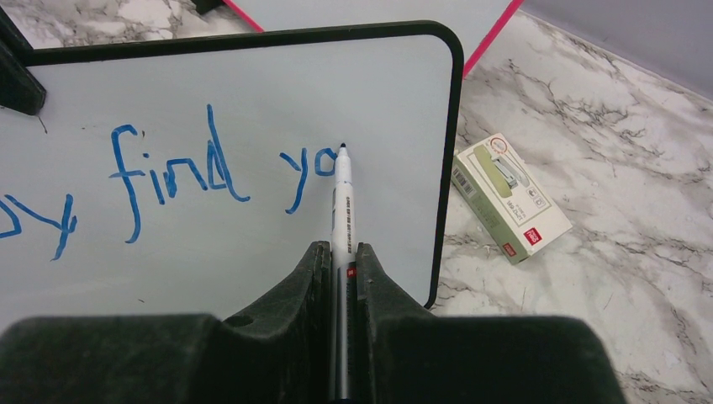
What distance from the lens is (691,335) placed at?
13.13 inches

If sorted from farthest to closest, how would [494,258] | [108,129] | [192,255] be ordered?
[494,258] → [192,255] → [108,129]

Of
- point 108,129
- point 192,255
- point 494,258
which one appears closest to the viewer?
point 108,129

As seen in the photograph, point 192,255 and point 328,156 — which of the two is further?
point 192,255

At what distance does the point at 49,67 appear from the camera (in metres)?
0.151

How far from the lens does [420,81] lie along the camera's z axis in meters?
0.180

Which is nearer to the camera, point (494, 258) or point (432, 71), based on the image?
point (432, 71)

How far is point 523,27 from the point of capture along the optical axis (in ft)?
1.459

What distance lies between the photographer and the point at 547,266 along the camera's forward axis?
0.342 meters

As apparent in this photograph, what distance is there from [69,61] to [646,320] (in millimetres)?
460

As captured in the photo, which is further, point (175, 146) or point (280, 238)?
point (280, 238)

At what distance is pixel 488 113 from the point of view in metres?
0.394

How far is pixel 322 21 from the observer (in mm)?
335

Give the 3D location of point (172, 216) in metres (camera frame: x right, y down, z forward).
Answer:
(-0.102, 0.007, 0.200)

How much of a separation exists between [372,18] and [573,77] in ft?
0.871

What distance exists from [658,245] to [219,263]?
0.410 meters

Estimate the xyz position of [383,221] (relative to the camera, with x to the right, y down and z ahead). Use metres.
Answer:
(0.016, 0.010, 0.226)

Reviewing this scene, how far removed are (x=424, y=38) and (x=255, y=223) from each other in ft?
0.435

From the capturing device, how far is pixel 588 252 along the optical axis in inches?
13.79

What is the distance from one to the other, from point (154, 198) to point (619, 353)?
38.8 centimetres

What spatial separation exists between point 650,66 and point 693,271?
25.9cm

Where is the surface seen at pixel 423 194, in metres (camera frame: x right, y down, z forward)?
(0.039, -0.006, 0.220)

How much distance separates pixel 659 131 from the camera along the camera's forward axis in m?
0.410
